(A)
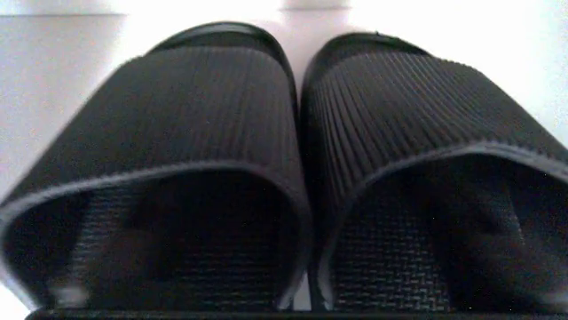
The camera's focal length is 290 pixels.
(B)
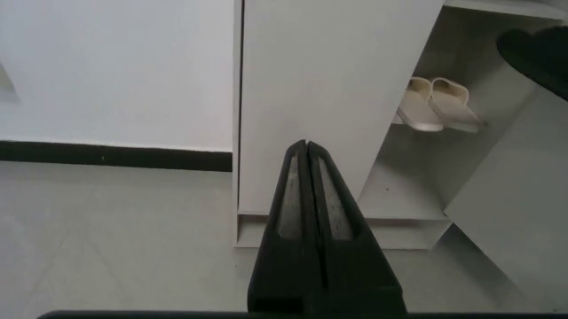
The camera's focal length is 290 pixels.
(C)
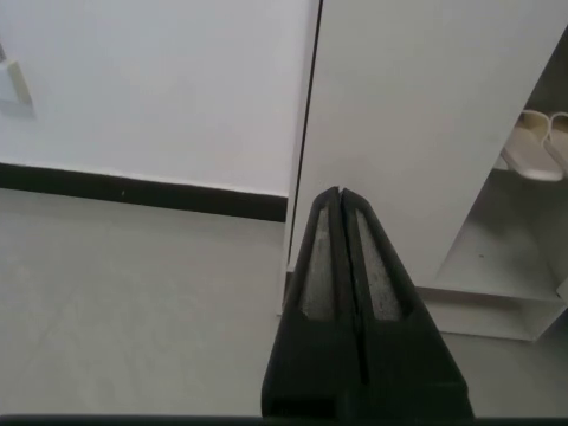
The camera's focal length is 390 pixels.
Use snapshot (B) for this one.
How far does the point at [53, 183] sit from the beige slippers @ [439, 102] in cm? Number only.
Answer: 94.4
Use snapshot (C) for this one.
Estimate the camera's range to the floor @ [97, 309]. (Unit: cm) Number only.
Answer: 71.3
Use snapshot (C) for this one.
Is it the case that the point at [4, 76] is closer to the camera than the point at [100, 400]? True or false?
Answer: False
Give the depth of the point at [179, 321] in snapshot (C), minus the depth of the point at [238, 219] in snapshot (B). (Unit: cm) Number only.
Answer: 11.1
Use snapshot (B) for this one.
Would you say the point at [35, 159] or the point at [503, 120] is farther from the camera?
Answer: point at [35, 159]
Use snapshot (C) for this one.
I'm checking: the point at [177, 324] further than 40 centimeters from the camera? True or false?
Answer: True
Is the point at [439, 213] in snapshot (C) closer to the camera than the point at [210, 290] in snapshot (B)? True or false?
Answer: True
